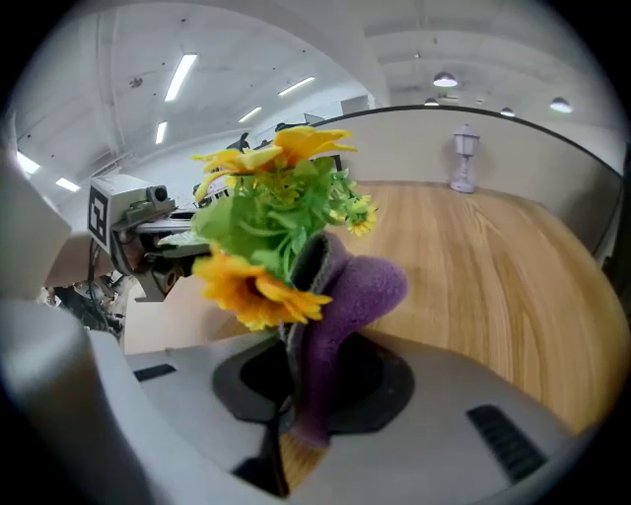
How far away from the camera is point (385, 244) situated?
0.712 ft

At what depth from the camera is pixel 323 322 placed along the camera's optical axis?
0.241ft

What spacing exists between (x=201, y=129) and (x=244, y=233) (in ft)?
20.288

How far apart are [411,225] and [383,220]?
5.5 centimetres

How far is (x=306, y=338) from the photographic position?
0.240 ft

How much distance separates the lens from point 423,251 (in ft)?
0.611

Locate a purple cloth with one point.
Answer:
(348, 302)

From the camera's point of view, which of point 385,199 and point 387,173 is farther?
point 387,173

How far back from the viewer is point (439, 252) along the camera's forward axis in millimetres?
175

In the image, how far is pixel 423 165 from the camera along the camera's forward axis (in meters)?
0.384

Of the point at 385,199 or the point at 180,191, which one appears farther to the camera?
the point at 180,191

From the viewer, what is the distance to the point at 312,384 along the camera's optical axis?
0.071 metres

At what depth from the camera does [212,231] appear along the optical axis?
0.084 m

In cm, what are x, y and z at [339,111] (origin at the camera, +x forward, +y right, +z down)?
(340.9, 71.8, -401.8)

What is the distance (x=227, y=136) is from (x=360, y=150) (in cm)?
617.2

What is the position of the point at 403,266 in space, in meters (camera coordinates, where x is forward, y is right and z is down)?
(0.176, 0.115, 0.024)

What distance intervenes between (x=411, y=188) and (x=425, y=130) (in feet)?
0.653

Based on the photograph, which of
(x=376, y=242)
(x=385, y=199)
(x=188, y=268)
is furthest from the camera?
(x=385, y=199)

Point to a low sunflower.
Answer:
(253, 287)
